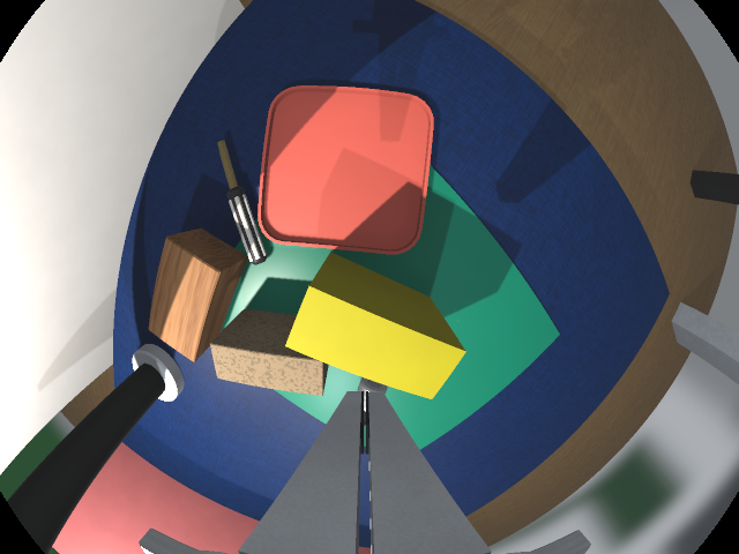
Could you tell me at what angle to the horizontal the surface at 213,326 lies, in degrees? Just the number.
90
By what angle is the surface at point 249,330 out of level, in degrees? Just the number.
90
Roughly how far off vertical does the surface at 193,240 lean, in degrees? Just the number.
0
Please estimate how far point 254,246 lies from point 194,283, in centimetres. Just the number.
7
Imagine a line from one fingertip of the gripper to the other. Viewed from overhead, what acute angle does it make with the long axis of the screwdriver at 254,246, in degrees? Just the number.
72
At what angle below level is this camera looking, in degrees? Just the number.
74
